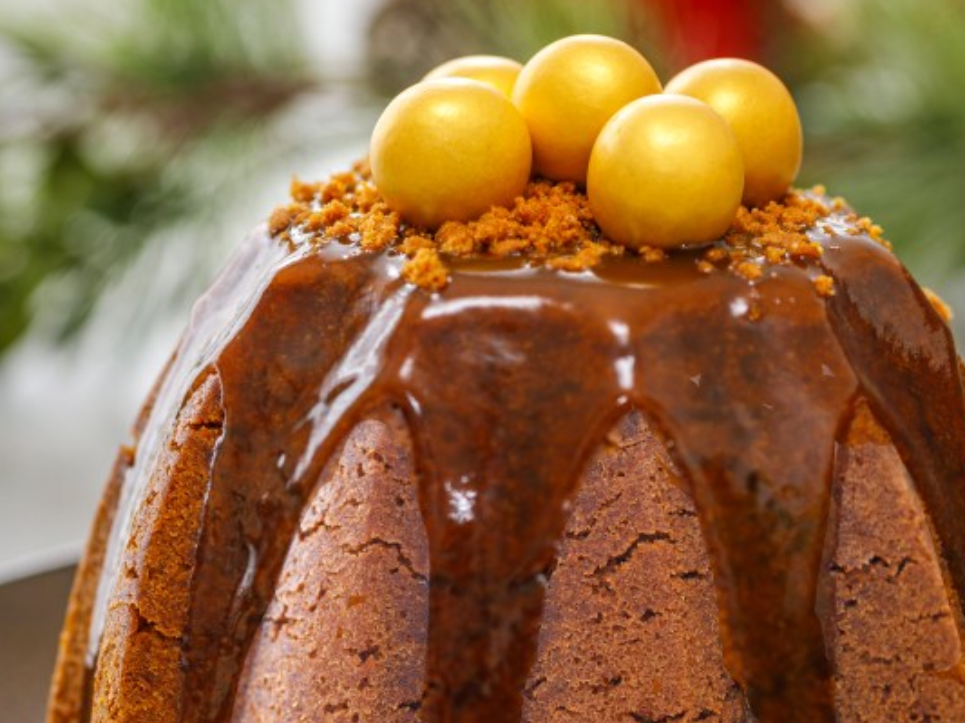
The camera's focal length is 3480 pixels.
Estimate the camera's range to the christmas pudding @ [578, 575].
43.4 cm.
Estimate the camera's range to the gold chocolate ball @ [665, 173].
43.9 cm.
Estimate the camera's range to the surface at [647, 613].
43.5 cm.
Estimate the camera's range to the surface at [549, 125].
45.7 cm.
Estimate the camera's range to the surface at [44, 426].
75.0 cm.
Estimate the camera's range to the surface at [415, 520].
43.8 cm.
